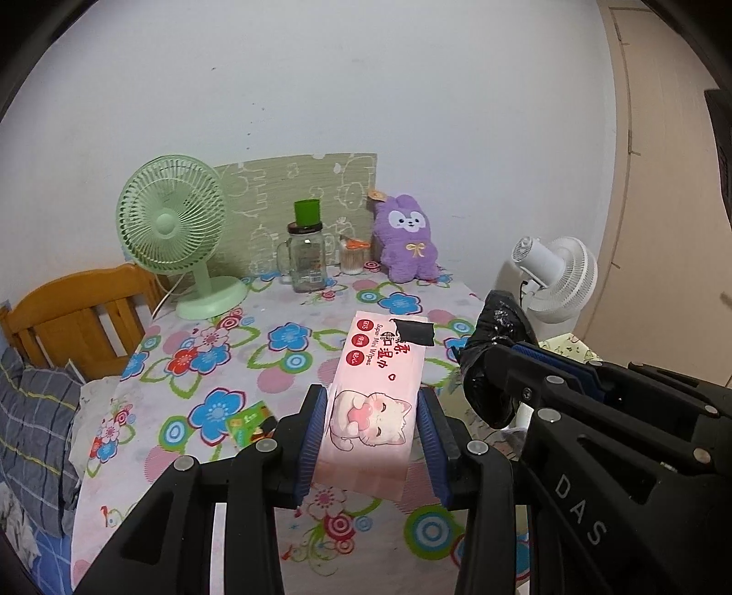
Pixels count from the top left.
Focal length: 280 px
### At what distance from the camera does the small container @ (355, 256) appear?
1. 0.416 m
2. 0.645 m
2

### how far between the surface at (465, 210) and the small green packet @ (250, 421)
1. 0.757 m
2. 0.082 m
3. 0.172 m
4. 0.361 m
1

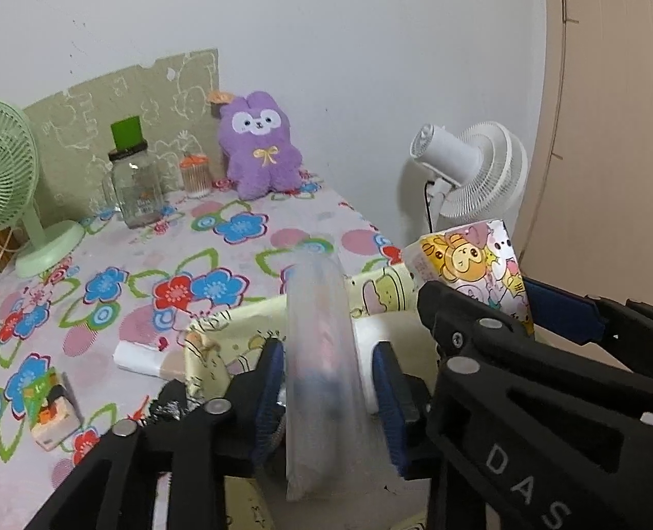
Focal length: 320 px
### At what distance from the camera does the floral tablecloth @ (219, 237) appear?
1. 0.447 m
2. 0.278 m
1

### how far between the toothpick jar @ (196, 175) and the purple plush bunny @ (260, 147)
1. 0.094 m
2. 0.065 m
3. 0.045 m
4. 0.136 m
4

